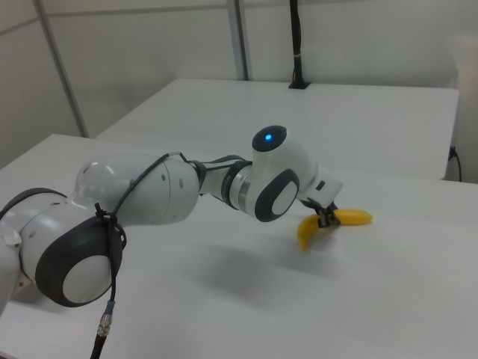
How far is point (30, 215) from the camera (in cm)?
60.3
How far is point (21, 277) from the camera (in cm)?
59.4
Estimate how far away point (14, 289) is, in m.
0.592
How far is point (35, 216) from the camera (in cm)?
59.8
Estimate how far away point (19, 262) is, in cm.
58.0
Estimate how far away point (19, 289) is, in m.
0.597
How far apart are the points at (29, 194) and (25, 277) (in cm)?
12.0
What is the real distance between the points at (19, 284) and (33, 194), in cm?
13.0
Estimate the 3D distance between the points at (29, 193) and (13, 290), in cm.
14.1
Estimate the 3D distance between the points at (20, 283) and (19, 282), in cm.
0.3
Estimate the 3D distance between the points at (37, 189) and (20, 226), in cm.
8.9
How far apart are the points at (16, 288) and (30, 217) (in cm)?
9.4
